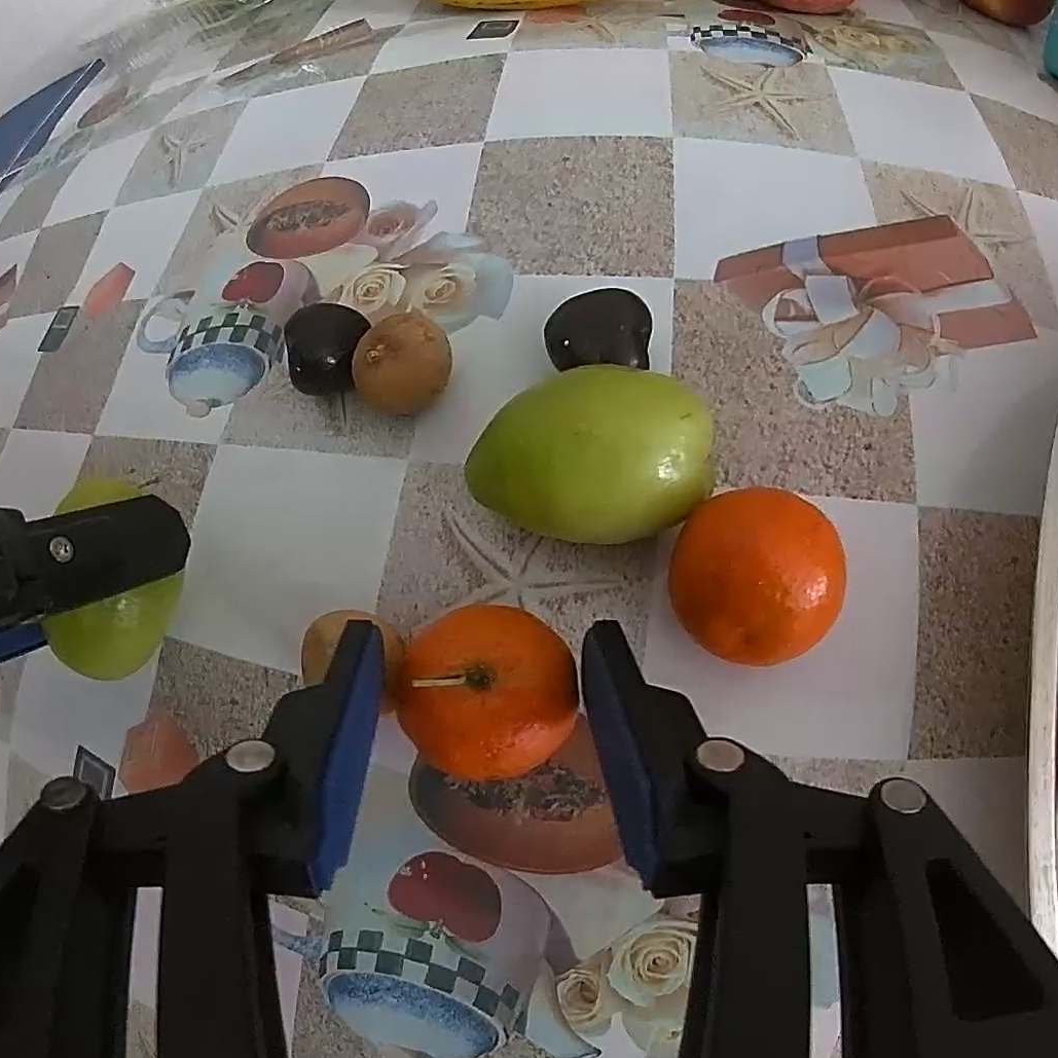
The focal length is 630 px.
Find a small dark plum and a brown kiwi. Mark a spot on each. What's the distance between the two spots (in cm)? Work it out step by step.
Small dark plum: at (322, 333), depth ≈ 16.6 cm
Brown kiwi: at (402, 361), depth ≈ 15.4 cm
Offset in the image plane ≈ 2.6 cm
Depth offset = 16.6 - 15.4 = 1.2 cm
Total distance = sqrt(offset in the image plane^2 + depth offset^2) = sqrt(2.6^2 + 1.2^2) = 2.9 cm
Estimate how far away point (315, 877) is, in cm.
6.4
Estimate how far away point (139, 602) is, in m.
0.129
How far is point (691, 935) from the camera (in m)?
0.105
